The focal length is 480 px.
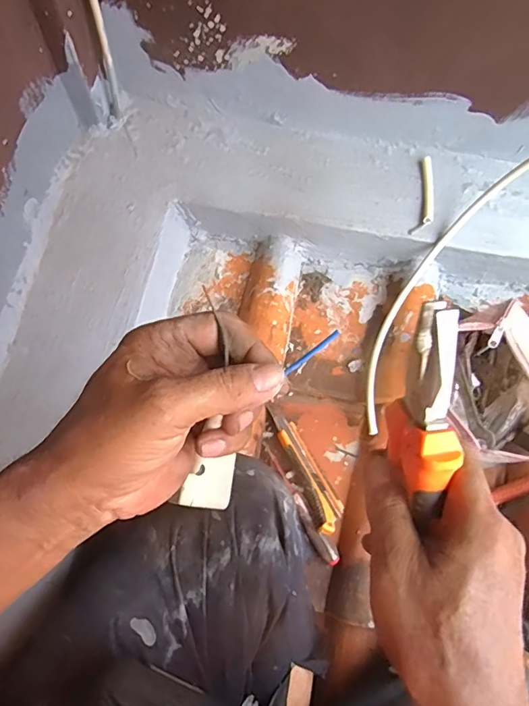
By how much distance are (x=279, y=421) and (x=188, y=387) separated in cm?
37.8

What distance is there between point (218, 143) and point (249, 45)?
0.118 metres

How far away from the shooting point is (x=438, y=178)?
59.2cm

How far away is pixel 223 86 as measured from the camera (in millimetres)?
584

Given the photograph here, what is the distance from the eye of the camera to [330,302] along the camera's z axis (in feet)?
2.107

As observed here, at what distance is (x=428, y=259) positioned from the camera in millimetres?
583

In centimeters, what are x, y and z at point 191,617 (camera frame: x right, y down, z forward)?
(-6.1, 22.1, 39.8)

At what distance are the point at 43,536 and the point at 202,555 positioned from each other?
0.195 metres

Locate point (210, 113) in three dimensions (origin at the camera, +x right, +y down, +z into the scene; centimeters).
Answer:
(-7.1, -31.2, 62.1)

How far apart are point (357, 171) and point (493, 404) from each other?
331mm

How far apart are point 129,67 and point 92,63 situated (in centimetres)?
4.8

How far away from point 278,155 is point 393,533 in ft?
1.659

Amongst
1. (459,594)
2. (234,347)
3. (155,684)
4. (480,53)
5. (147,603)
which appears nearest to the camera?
(459,594)

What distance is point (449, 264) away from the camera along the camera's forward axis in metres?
0.613

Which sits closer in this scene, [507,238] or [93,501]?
[93,501]

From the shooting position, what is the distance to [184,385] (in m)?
0.229

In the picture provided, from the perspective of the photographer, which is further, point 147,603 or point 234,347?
point 147,603

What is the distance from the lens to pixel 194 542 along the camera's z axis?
41.8 cm

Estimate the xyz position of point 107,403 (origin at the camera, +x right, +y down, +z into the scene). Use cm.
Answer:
(-7.6, 2.4, 23.1)

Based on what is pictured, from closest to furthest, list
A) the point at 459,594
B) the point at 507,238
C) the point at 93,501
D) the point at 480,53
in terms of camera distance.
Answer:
the point at 459,594 → the point at 93,501 → the point at 480,53 → the point at 507,238

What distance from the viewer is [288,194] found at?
598 mm

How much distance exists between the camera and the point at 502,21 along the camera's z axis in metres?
0.464

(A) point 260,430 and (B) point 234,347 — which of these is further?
(A) point 260,430
